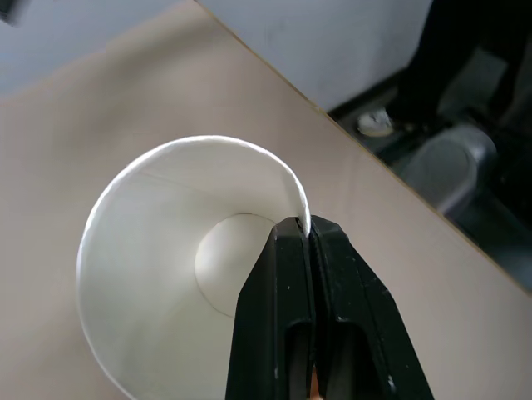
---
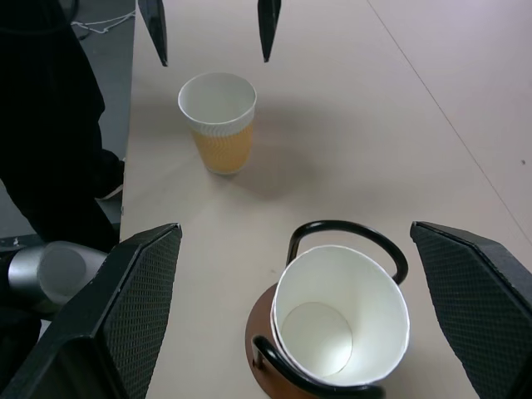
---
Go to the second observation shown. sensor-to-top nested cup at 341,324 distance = 27 centimetres
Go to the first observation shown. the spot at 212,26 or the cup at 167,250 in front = the cup at 167,250
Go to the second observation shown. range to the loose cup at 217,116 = 34 centimetres
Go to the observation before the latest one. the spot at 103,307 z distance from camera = 9 centimetres
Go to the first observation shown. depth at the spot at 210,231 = 15 centimetres
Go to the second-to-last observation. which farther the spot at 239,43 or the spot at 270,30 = the spot at 270,30
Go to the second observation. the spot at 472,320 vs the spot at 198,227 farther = the spot at 198,227
